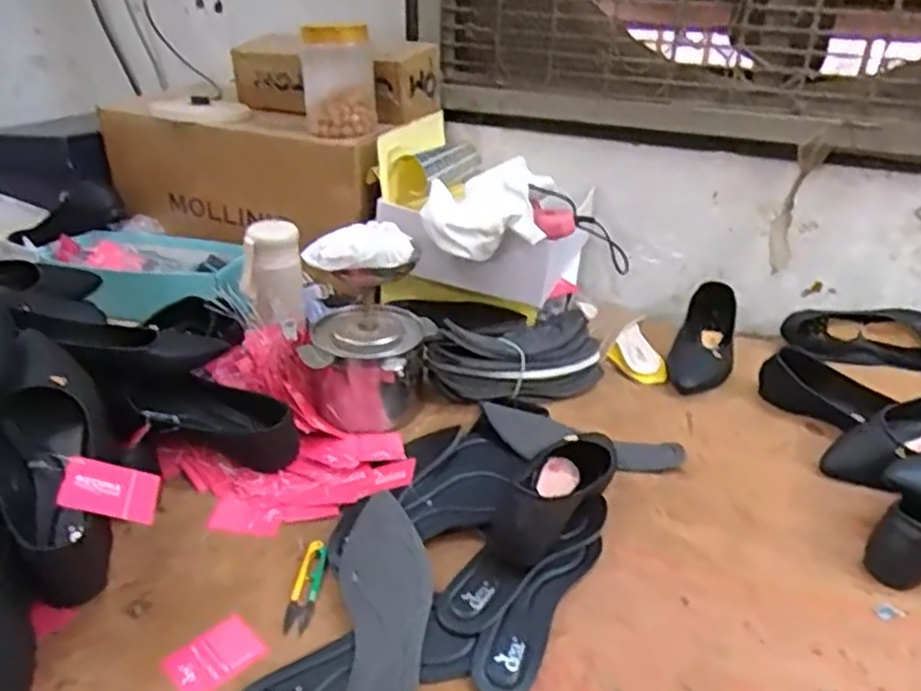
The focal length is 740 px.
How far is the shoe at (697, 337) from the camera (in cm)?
109.2
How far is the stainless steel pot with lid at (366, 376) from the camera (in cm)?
93.5
